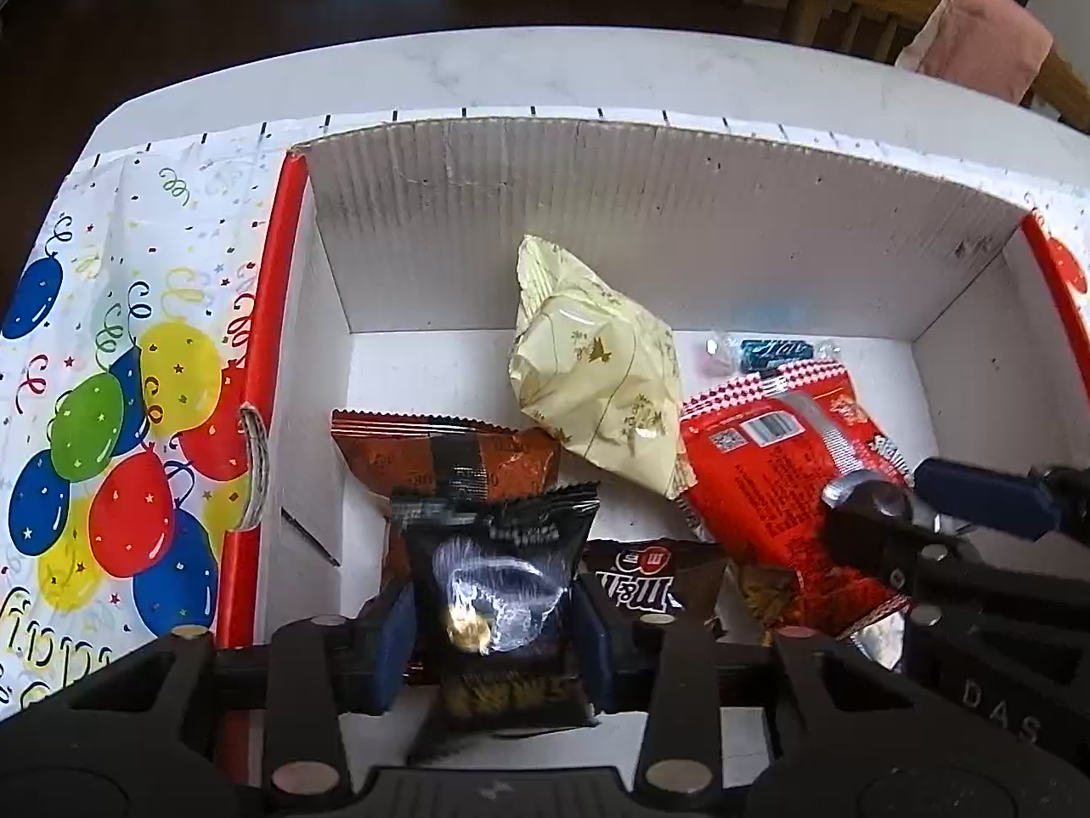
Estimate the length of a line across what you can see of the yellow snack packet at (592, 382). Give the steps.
Physical size ≈ 5.1 cm
Edge pixels: (553, 436), (646, 310)
Size in the image = √((646 - 553)² + (436 - 310)²) = 157 px
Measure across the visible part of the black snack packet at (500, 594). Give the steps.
Physical size ≈ 5.3 cm
Edge pixels: (495, 502), (509, 725)
Size in the image = √((509 - 495)² + (725 - 502)²) = 223 px
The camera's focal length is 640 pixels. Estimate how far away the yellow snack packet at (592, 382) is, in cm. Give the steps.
Distance = focal length · physical size / size in the image = 640 · 5.1 / 157 = 20.8 cm
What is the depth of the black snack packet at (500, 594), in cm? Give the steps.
Distance = focal length · physical size / size in the image = 640 · 5.3 / 223 = 15.2 cm
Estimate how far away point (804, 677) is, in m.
0.08
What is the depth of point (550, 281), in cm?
20.6
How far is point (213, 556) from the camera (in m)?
0.23
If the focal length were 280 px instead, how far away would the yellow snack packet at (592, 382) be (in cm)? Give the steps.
Distance = focal length · physical size / size in the image = 280 · 5.1 / 157 = 9.1 cm
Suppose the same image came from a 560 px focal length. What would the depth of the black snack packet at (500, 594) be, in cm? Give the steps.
Distance = focal length · physical size / size in the image = 560 · 5.3 / 223 = 13.3 cm
